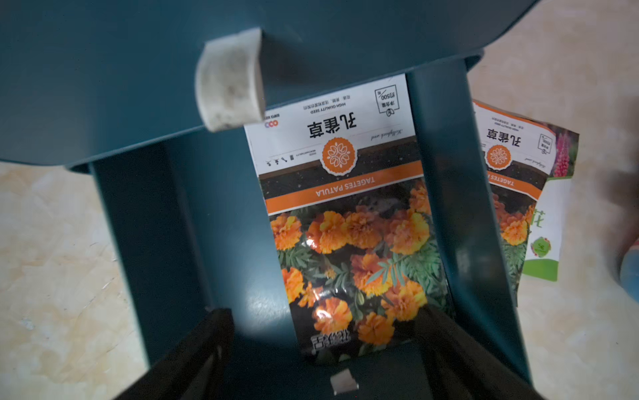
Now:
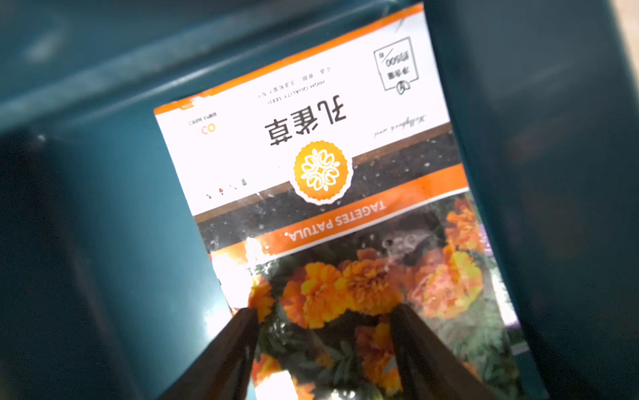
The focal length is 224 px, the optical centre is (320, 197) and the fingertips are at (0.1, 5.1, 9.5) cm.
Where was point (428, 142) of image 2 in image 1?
[402, 145]
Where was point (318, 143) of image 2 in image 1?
[338, 139]
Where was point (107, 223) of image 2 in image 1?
[197, 165]
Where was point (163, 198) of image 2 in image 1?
[238, 164]
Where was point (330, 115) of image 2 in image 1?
[347, 123]
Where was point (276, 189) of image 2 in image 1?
[310, 164]
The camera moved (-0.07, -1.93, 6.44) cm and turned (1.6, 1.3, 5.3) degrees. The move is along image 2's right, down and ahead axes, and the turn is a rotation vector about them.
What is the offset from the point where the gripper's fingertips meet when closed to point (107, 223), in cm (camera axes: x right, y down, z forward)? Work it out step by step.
Match in image 1: (197, 165)
Lens distortion: small
Corrected for the turn = (197, 165) rotated by (-1.6, -1.3, -5.3) degrees = (188, 183)
Shift in x = 188 - 107 = 81 px
Pixels from centre = 188 - 320 = -132 px
Depth = (focal length × move right - pixels from centre × move ahead) / shift = (224 × (-0.07) - (-132) × 6.44) / 81 = (-15.68 - (-850.08)) / 81 = 834.4 / 81 = 10.3 cm
Right of the camera = (x - centre x) × depth / focal length = (107 - 320) × 10.3 / 224 = -9.8 cm
Down from the camera = (y - centre y) × depth / focal length = (223 - 197) × 10.3 / 224 = 1.2 cm
Offset = (right, down, depth) - fingertips = (-9.8, 1.2, 10.3) - (0.1, 5.1, 9.5) = (-9.9, -3.9, 0.8) cm
Between the fingers? no
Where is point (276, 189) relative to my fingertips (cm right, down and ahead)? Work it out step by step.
Match in image 1: (310, 164)
Lens distortion: small, but non-square pixels can throw off triangulation
Depth ≈ 9.3 cm
Right of the camera = (x - centre x) × depth / focal length = (276 - 320) × 9.3 / 224 = -1.8 cm
Down from the camera = (y - centre y) × depth / focal length = (189 - 197) × 9.3 / 224 = -0.3 cm
Offset = (right, down, depth) - fingertips = (-1.8, -0.3, 9.3) - (0.1, 5.1, 9.5) = (-1.9, -5.4, -0.2) cm
Between the fingers? no
